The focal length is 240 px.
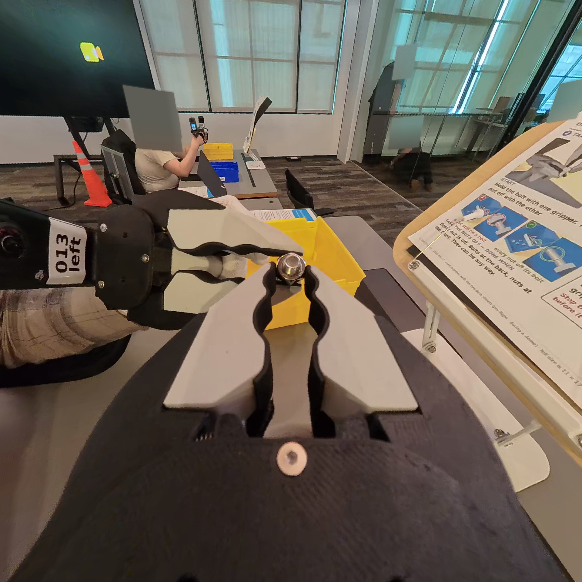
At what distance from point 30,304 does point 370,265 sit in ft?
1.912

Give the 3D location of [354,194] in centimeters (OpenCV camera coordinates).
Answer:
(97.7, -148.7, 377.3)

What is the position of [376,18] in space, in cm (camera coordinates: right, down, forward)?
(131.2, -416.7, 372.7)

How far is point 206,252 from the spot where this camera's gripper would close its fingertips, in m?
0.061

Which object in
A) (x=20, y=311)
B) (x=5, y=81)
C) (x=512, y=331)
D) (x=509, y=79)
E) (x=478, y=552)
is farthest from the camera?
(x=509, y=79)

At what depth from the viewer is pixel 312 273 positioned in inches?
4.80

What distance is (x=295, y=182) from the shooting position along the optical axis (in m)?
1.408

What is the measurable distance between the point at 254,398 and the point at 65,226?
16.9 centimetres

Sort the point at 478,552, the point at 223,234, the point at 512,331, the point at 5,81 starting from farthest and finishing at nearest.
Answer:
the point at 5,81 → the point at 512,331 → the point at 223,234 → the point at 478,552

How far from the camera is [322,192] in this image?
3784 mm

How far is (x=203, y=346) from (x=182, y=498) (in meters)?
0.042

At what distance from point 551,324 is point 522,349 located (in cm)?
3.0

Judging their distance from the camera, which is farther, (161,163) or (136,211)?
(161,163)

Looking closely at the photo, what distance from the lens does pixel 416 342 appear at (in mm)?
419

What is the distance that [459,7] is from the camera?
12.950 feet

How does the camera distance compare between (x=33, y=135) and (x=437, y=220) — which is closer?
(x=437, y=220)

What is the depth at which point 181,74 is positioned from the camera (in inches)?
150.98

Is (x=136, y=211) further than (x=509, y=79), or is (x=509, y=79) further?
(x=509, y=79)

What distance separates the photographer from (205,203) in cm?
15.6

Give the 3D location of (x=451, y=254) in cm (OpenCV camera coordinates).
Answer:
(18.3, -4.1, 27.9)

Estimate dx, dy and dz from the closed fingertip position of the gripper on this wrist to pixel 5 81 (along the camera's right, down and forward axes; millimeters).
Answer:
(-2816, -2051, 2254)

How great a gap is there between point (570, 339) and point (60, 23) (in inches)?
158.68

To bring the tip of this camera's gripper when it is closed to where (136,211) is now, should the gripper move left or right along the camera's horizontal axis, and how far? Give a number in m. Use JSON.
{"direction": "left", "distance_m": 0.105}

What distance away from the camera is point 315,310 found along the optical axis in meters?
0.105

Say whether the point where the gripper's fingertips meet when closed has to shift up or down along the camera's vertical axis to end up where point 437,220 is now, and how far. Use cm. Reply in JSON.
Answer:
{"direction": "up", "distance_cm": 7.4}

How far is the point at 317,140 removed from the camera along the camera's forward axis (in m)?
4.920

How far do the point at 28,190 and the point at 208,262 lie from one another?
15.766 feet
